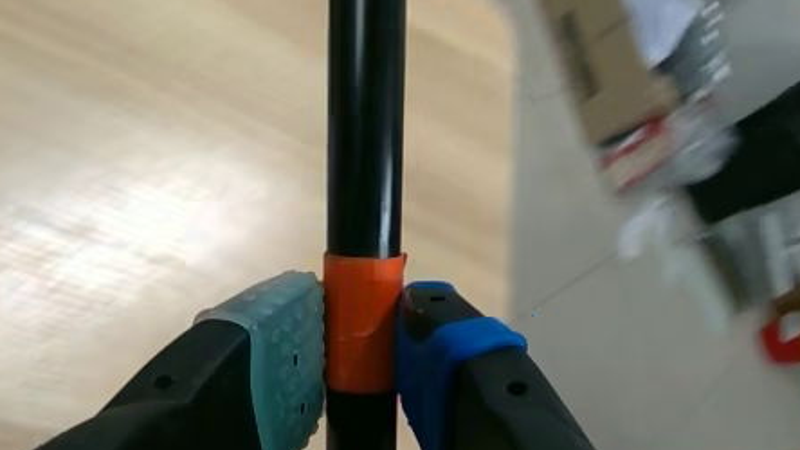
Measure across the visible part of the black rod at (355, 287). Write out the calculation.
Real span ≈ 1.3 cm
Opposite edges: (323, 287), (400, 288)
Apparent span = √((400 - 323)² + (288 - 287)²) = 77 px
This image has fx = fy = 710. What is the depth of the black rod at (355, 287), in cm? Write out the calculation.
Distance = focal length × real span / apparent span = 710 × 1.3 / 77 = 12.0 cm
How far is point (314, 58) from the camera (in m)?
0.429
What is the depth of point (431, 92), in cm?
48.6
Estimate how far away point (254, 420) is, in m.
0.100
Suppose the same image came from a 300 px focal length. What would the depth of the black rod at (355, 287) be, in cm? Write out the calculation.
Distance = focal length × real span / apparent span = 300 × 1.3 / 77 = 5.1 cm
